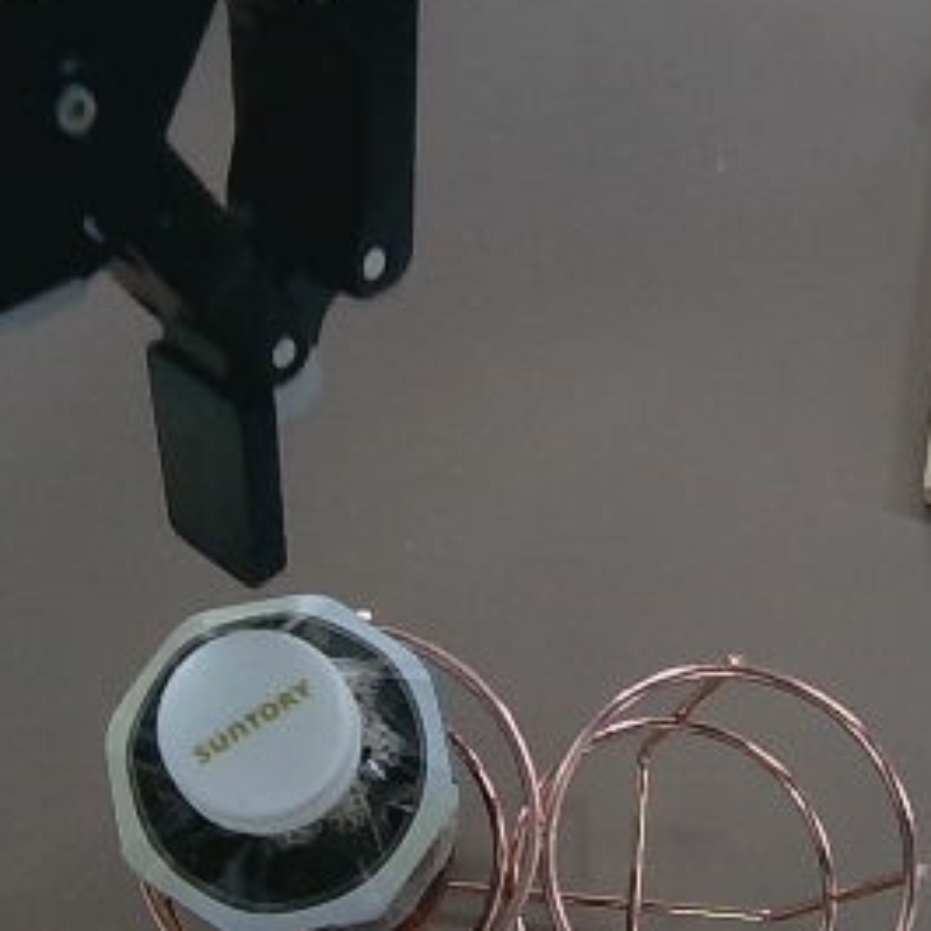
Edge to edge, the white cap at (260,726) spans 0.033 metres.
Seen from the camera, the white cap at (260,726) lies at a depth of 0.284 metres.
